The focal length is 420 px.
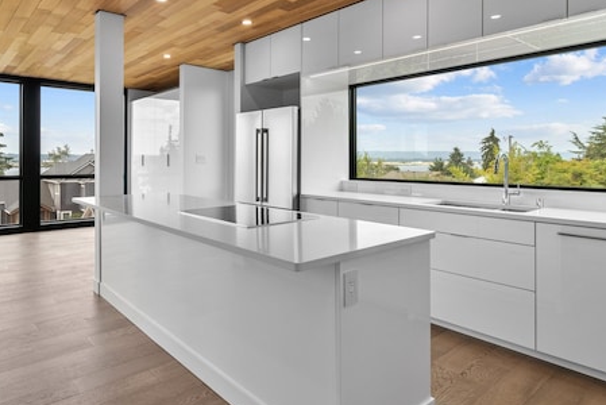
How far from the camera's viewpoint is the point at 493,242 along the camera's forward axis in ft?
9.25

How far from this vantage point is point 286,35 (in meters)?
4.09

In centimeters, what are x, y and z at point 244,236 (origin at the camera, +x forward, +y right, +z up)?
(182, -26, -15)

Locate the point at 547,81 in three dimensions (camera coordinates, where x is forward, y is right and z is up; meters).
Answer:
(3.25, 1.78, 0.90)

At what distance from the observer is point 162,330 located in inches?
106

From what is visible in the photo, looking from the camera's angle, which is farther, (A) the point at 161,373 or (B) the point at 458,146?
(B) the point at 458,146

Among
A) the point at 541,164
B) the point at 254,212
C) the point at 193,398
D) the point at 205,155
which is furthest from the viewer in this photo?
the point at 205,155

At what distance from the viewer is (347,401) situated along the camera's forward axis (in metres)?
1.66

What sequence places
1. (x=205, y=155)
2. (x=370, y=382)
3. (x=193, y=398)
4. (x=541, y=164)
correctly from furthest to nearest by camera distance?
(x=205, y=155)
(x=541, y=164)
(x=193, y=398)
(x=370, y=382)

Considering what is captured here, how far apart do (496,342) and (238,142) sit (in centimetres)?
304

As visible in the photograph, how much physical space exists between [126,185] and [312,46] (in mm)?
5163

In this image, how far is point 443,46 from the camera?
302cm

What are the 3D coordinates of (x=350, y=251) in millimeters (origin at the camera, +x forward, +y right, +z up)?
(1595, 166, -178)

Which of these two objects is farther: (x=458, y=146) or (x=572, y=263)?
(x=458, y=146)

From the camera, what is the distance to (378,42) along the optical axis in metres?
3.35

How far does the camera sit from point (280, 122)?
4.19m

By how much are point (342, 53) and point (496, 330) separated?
7.82 ft

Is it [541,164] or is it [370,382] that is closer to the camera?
[370,382]

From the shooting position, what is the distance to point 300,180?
13.5 feet

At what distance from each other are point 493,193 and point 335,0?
1991mm

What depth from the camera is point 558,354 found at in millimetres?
2631

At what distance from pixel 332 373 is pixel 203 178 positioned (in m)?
4.13

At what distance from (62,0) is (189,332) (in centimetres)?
283
